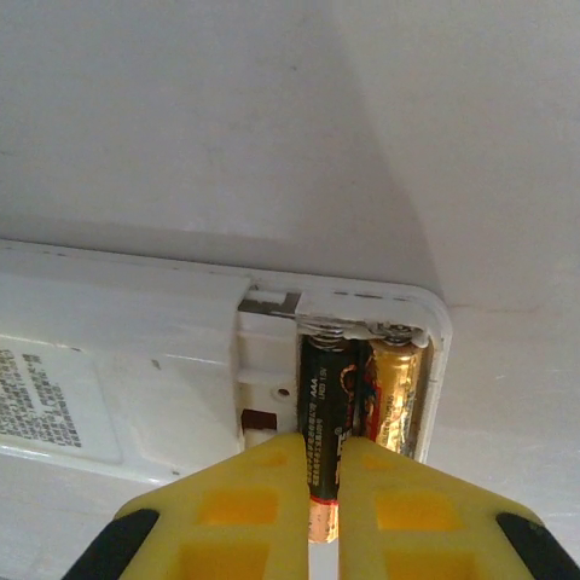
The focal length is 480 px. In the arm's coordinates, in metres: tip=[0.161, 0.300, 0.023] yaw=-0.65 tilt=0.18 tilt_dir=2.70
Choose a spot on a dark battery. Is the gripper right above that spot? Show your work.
Dark battery: at (329, 355)
Going straight down, the gripper lands at: (337, 413)
Gap right in the picture ≈ 0.000 m
Gap up in the picture ≈ 0.026 m
Picture right, in the arm's axes = (cos(yaw), sin(yaw)) = (cos(-0.65), sin(-0.65)) = (0.796, -0.605)
Picture up, in the arm's axes = (-sin(yaw), cos(yaw)) = (0.605, 0.796)
Move = gap right × picture right + gap up × picture up = 0.000 × (0.796, -0.605) + 0.026 × (0.605, 0.796) = (0.016, 0.021) m
Goal = tip + move = (0.161, 0.300) + (0.016, 0.021) = (0.177, 0.321) m
Length of the move = √(0.016² + 0.021²) = 0.026 m
Lined up (within 0.02 m)? 0.026 ≥ 0.02, so no
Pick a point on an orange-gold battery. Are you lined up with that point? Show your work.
Orange-gold battery: at (393, 365)
Going straight down, the gripper lands at: (337, 413)
Gap right in the picture ≈ 0.011 m
Gap up in the picture ≈ 0.026 m
Picture right, in the arm's axes = (cos(yaw), sin(yaw)) = (cos(-0.65), sin(-0.65)) = (0.796, -0.605)
Picture up, in the arm's axes = (-sin(yaw), cos(yaw)) = (0.605, 0.796)
Move = gap right × picture right + gap up × picture up = 0.011 × (0.796, -0.605) + 0.026 × (0.605, 0.796) = (0.024, 0.014) m
Goal = tip + move = (0.161, 0.300) + (0.024, 0.014) = (0.185, 0.314) m
Length of the move = √(0.024² + 0.014²) = 0.028 m
Lined up (within 0.02 m)? 0.028 ≥ 0.02, so no
